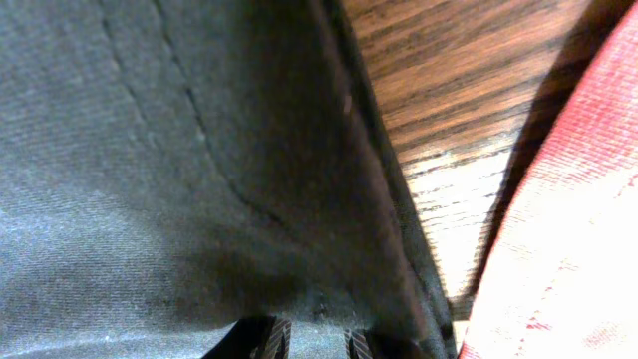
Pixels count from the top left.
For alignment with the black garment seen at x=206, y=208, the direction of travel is left.
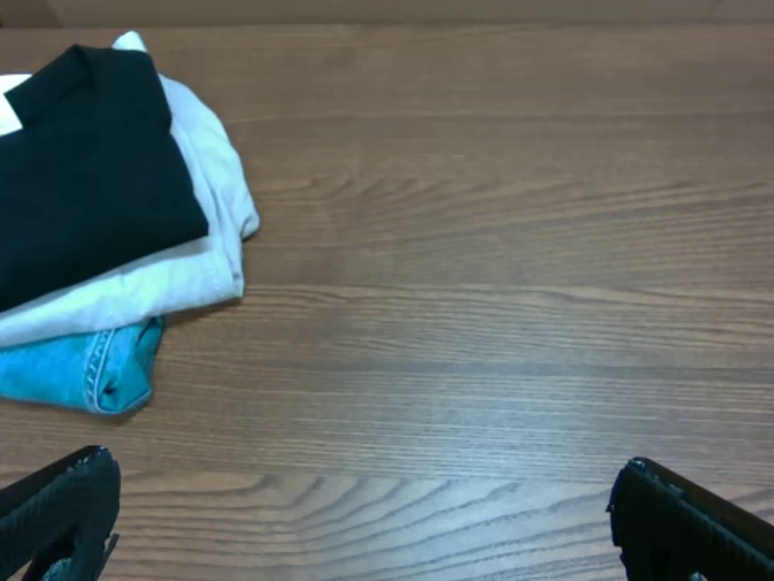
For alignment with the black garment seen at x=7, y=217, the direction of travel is left.
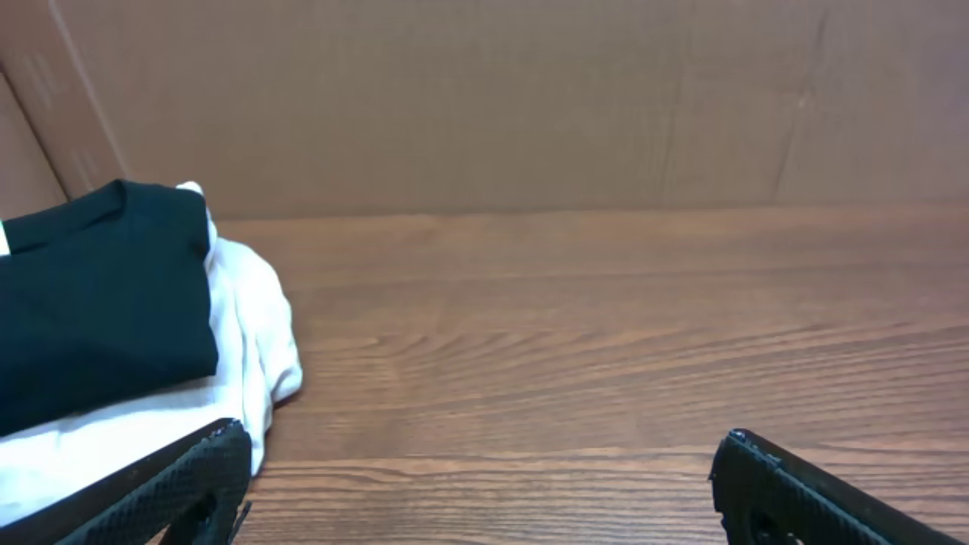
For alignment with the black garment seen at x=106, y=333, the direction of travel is left.
